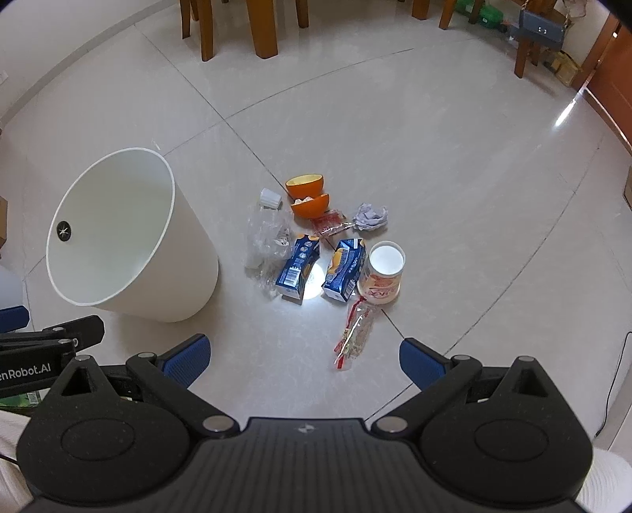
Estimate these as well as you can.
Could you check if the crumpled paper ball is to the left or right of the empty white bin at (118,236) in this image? right
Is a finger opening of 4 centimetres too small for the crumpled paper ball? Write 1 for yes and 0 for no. 1
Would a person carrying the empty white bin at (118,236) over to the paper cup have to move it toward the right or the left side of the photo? right
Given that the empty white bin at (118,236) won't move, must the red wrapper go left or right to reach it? left
